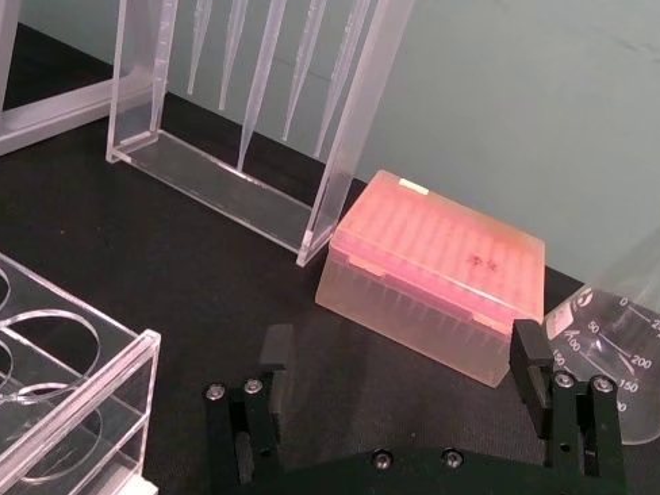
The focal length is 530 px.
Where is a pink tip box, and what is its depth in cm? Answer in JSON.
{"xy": [422, 268], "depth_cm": 28.1}
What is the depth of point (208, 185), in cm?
35.9
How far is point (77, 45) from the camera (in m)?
0.854
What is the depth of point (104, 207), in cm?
31.9
